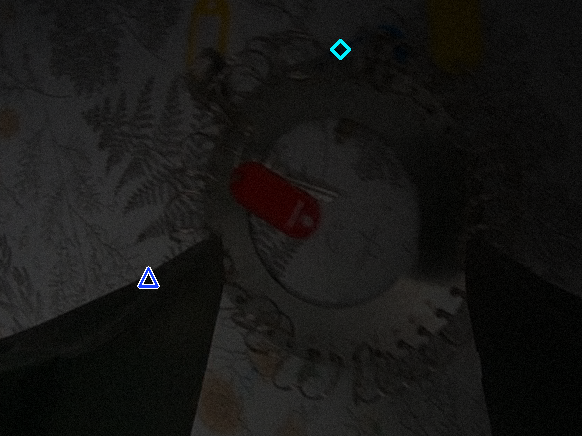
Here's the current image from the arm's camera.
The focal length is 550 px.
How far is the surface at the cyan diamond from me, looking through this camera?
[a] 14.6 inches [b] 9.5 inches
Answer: [b] 9.5 inches
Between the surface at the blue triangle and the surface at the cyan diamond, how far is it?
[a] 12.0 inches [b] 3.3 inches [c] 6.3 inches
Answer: [c] 6.3 inches
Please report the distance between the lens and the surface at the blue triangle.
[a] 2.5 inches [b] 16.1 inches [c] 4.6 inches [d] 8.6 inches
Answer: [c] 4.6 inches
